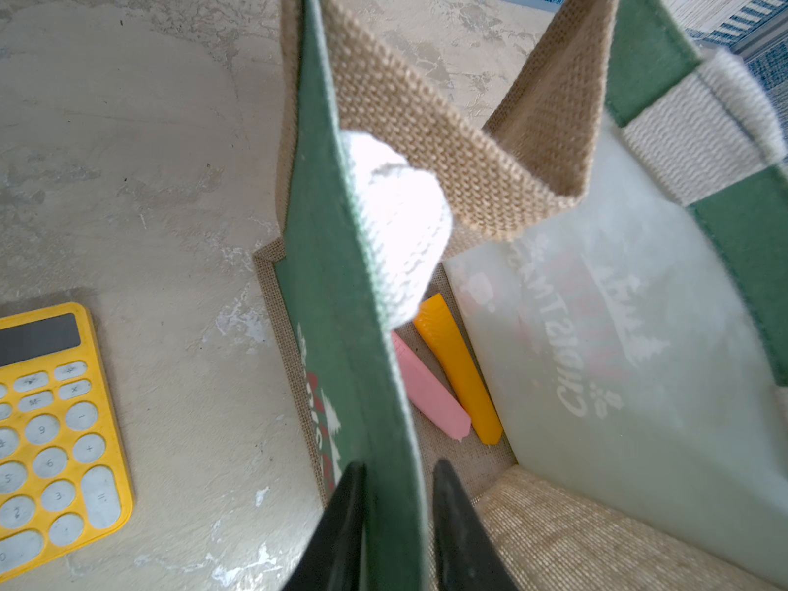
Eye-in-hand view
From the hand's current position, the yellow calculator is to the left.
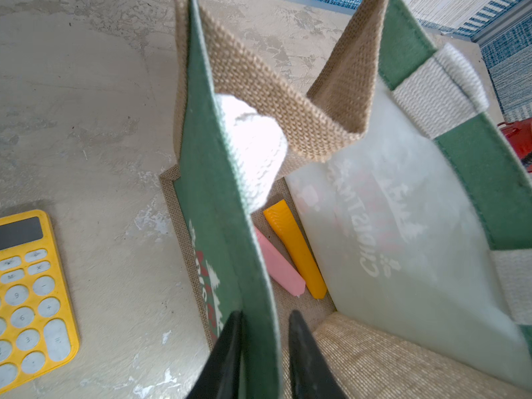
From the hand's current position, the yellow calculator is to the left.
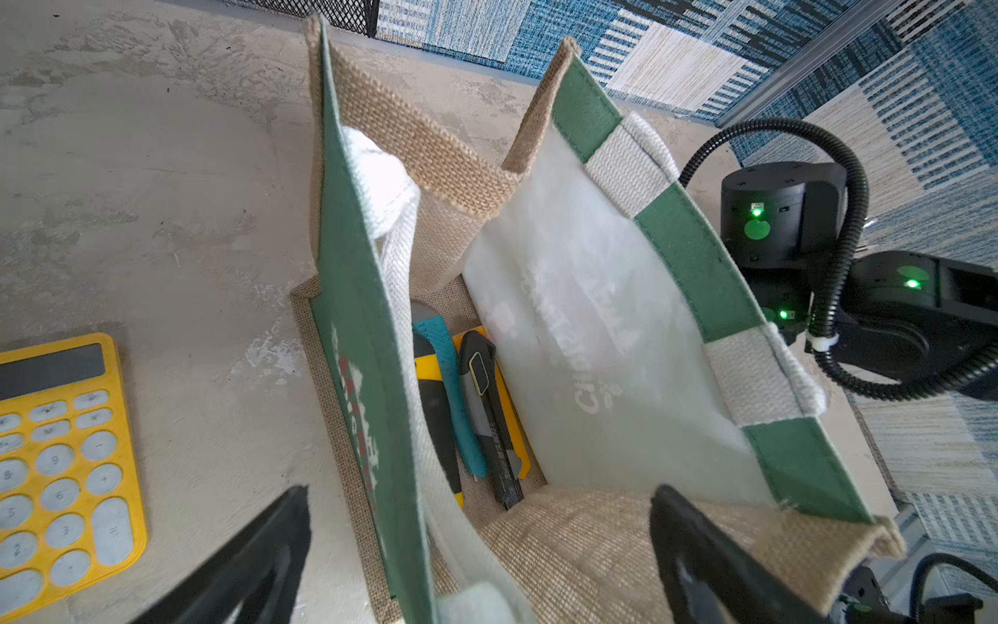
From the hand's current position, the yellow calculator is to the left.
